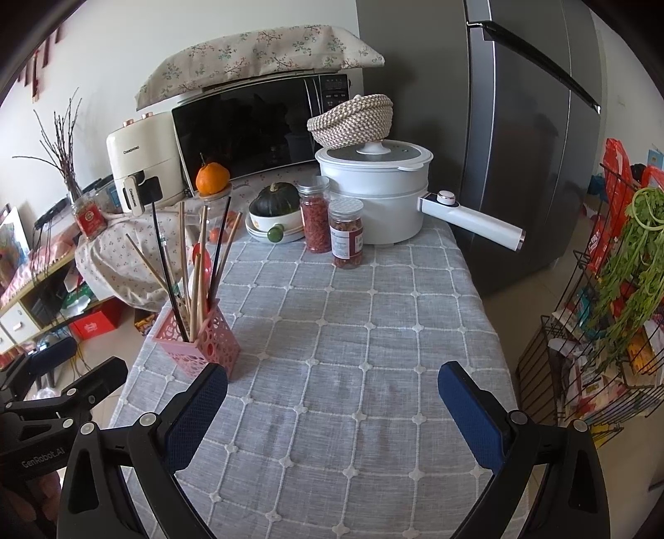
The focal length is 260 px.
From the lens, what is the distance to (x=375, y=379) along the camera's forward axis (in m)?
0.309

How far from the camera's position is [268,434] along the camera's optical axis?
262mm

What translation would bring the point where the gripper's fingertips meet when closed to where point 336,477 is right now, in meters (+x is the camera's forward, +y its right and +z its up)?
(0.091, 0.001, -0.162)

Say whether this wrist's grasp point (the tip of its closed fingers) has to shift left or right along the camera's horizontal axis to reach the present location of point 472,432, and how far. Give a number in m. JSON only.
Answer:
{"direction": "right", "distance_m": 0.048}

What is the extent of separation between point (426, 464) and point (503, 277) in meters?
0.728

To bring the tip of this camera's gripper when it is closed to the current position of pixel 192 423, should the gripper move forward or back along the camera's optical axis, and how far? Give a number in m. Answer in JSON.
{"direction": "back", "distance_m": 0.058}

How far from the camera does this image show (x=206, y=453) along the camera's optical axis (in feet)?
0.782

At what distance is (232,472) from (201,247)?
10.16 inches

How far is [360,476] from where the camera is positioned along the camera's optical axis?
0.219 m

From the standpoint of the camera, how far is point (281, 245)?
0.537 metres

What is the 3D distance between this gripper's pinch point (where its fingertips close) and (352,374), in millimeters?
202

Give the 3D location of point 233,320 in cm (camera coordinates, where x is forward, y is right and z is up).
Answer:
(39.6, -16.4, -4.8)

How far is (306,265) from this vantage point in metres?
0.483

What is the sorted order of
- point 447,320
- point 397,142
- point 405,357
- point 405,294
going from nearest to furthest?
point 405,357 → point 447,320 → point 405,294 → point 397,142

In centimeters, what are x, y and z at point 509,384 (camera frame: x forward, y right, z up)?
(26.9, 23.8, -12.6)

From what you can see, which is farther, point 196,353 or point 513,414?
point 196,353

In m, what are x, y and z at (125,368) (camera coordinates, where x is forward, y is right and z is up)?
(0.118, -0.133, -0.049)

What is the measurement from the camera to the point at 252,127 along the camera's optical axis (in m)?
0.506

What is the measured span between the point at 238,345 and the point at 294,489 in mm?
219

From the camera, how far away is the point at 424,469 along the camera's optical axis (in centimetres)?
21.4

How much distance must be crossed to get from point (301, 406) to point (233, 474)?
0.123 meters

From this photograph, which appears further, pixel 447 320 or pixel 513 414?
pixel 447 320

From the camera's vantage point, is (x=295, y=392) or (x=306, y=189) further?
(x=306, y=189)

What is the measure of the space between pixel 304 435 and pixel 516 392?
0.591 metres

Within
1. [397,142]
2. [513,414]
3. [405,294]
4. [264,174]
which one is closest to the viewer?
[513,414]

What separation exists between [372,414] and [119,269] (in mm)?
789

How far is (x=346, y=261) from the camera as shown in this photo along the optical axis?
454mm
